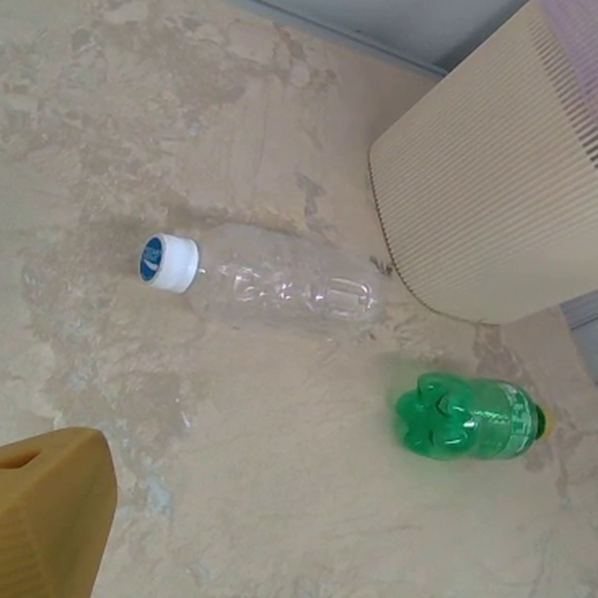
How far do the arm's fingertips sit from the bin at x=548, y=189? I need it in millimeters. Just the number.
390
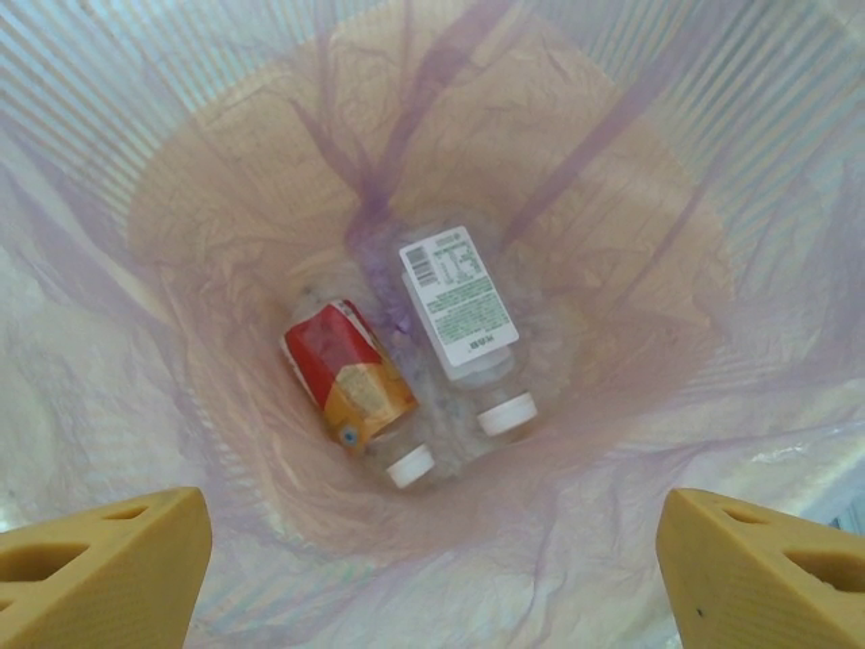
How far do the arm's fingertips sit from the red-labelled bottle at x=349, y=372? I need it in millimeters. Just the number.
261
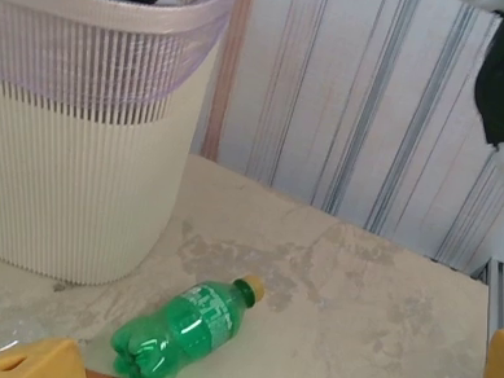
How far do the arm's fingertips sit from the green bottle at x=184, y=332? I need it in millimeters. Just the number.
365
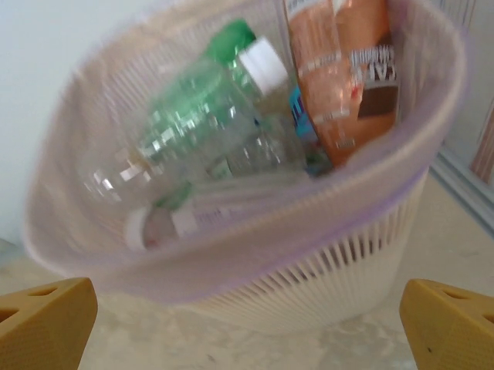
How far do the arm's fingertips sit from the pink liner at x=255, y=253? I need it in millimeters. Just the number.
56
